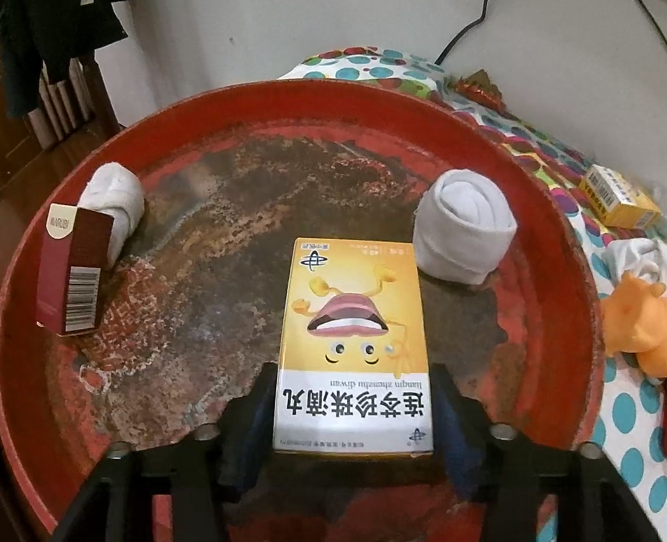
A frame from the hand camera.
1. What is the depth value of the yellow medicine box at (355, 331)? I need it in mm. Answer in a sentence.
The yellow medicine box at (355, 331) sits about 107 millimeters away.
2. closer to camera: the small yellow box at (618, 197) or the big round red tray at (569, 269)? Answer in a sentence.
The nearer one is the big round red tray.
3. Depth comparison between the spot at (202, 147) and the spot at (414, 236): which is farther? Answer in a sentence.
I think the spot at (202, 147).
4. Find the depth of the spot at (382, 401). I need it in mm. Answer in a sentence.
Its depth is about 93 millimeters.
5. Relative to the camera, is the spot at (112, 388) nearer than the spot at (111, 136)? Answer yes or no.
Yes
